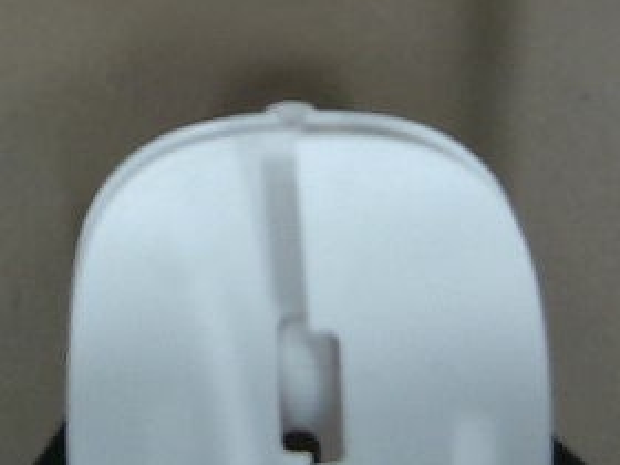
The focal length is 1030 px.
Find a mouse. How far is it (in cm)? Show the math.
Location: (308, 393)
Opposite edges: (69, 357), (545, 357)
Span in pixels = 545 - 69 = 476 px
True span ≈ 5.8 cm
Distance from the camera = focal length × true span / span in pixels = 1030 × 5.8 / 476 = 12.6 cm
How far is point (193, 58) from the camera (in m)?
0.140
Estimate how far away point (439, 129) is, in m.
0.143
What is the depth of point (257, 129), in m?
0.128
